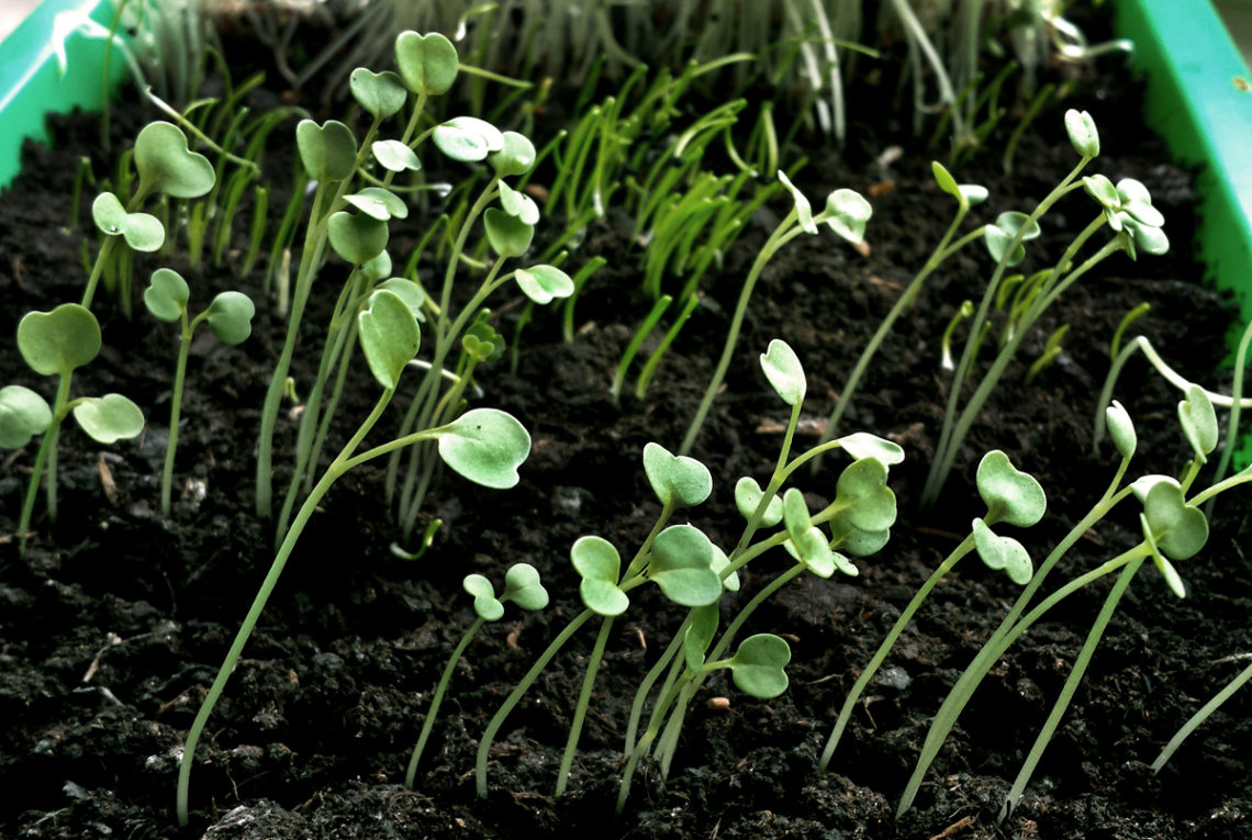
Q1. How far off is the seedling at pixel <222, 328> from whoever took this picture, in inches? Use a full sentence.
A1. The seedling at pixel <222, 328> lies at roughly 10.5 inches from the camera.

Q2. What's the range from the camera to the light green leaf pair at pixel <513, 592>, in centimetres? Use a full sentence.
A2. From the lens, the light green leaf pair at pixel <513, 592> is about 24.8 centimetres away.

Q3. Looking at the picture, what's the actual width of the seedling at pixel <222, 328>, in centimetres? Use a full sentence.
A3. To fit around the seedling at pixel <222, 328>, the fingers should spread 1.4 centimetres.

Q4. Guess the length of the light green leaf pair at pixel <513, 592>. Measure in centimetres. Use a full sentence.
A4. The overall length of the light green leaf pair at pixel <513, 592> works out to 1.0 centimetres.

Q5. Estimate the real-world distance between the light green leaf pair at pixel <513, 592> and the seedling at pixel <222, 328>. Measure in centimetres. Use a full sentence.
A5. Between the light green leaf pair at pixel <513, 592> and the seedling at pixel <222, 328>, the distance is 5.9 centimetres.

